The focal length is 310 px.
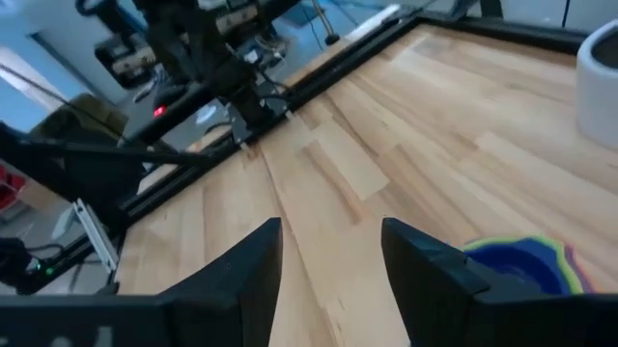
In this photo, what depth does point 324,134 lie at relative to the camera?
1.677 ft

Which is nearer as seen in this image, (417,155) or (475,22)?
(417,155)

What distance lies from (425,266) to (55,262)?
2.766ft

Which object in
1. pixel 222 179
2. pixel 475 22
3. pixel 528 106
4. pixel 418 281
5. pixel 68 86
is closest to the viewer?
pixel 418 281

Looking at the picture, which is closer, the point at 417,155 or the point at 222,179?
the point at 417,155

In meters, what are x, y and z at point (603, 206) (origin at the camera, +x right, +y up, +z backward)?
(0.232, -0.024, -0.243)

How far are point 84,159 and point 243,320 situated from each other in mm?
676

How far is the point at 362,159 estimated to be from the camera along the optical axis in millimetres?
421

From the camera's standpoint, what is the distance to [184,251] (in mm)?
487

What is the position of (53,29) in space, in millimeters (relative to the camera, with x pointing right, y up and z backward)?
(-3326, 1932, -4092)

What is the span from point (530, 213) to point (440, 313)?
0.255 meters

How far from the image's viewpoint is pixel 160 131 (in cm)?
90.7

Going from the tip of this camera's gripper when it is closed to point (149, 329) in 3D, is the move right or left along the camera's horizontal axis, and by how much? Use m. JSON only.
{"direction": "left", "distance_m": 0.029}

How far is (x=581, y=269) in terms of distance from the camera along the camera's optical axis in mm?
223

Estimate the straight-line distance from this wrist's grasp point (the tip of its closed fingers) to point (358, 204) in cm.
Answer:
26.7

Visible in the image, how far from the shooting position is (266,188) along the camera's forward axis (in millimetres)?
490

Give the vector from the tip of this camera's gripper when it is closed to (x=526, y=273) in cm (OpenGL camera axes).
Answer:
(11.6, -3.8, -7.0)

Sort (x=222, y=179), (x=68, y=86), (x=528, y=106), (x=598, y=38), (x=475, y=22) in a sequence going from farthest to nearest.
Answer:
1. (x=68, y=86)
2. (x=222, y=179)
3. (x=475, y=22)
4. (x=528, y=106)
5. (x=598, y=38)

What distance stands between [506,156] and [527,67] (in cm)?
15.1

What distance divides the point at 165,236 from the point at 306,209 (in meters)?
0.288

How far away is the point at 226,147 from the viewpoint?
62.4 cm

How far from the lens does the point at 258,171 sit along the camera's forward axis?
538mm

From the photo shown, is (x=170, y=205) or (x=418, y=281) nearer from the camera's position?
(x=418, y=281)

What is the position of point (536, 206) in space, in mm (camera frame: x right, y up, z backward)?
(198, -27, -268)

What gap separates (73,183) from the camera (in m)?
0.568

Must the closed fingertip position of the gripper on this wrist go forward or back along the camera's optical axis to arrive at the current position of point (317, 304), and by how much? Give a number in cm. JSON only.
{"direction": "forward", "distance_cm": 19.9}

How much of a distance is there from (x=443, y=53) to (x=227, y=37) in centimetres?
33.9
